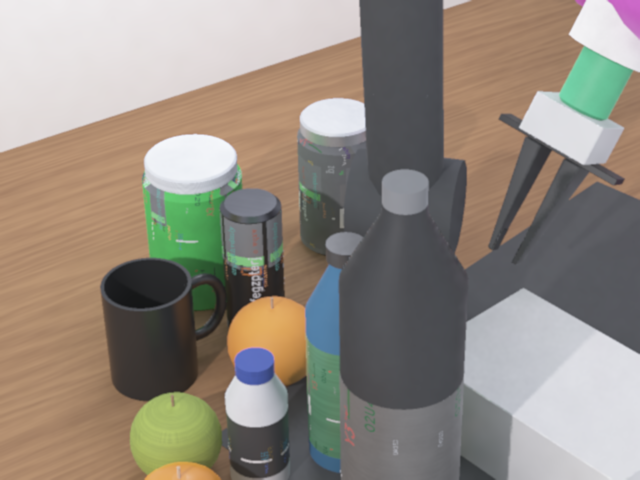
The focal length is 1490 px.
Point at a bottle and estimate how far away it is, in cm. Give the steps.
Position in the image: (257, 419)
Opposite edges: (226, 415), (287, 412)
Apparent size = √((287 - 226)² + (415 - 412)²) = 61 px
Actual size ≈ 4.7 cm
Depth = focal length × actual size / apparent size = 1490 × 4.7 / 61 = 114.8 cm
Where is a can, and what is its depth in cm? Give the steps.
Position in the image: (251, 248)
Opposite edges: (249, 188), (254, 300)
Apparent size = √((254 - 249)² + (300 - 188)²) = 112 px
Actual size ≈ 9.8 cm
Depth = focal length × actual size / apparent size = 1490 × 9.8 / 112 = 130.4 cm
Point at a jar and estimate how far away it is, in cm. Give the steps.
Position in the image: (189, 205)
Opposite edges: (177, 262), (200, 135)
Apparent size = √((200 - 177)² + (262 - 135)²) = 129 px
Actual size ≈ 11.7 cm
Depth = focal length × actual size / apparent size = 1490 × 11.7 / 129 = 135.1 cm
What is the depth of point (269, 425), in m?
1.136
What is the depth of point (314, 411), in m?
1.170
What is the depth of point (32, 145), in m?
1.625
